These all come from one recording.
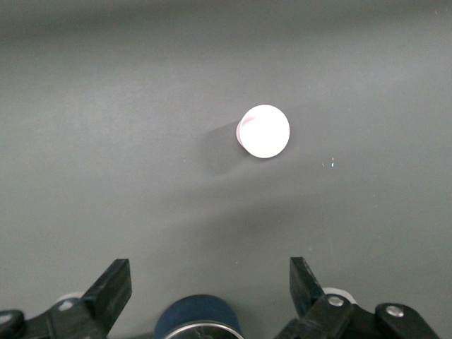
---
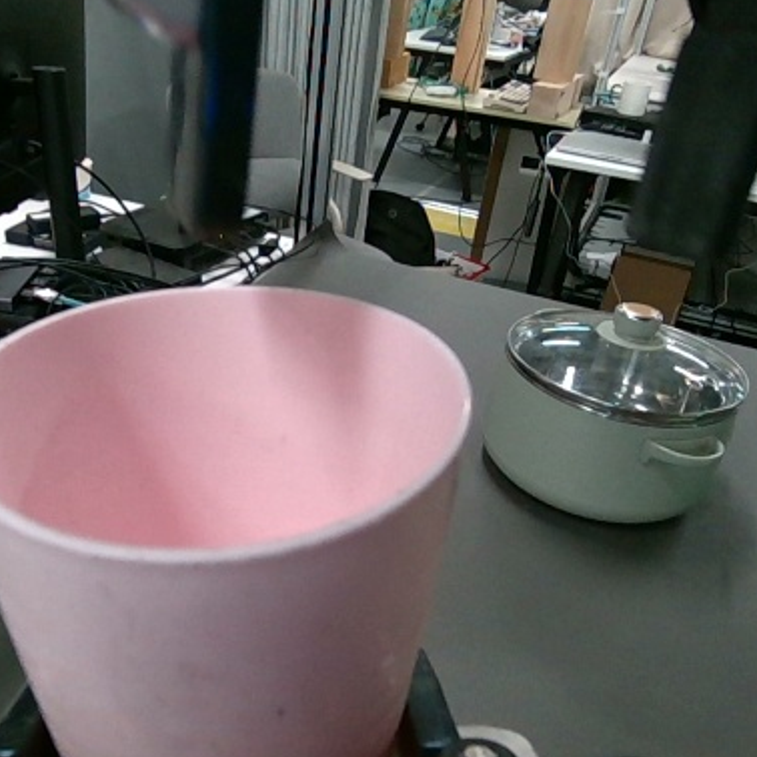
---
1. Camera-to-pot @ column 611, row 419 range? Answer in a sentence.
From the viewpoint of this photo, the pot @ column 611, row 419 is 71.1 cm away.
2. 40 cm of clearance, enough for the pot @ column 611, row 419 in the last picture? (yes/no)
yes
